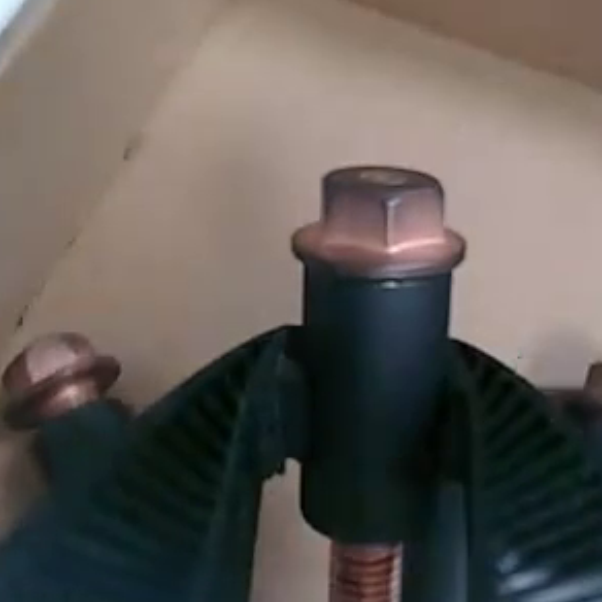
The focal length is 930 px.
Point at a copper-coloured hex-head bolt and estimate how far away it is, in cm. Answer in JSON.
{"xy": [58, 372], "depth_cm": 16.3}
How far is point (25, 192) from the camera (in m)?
0.176
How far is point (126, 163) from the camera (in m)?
0.206
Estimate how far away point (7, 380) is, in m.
0.164
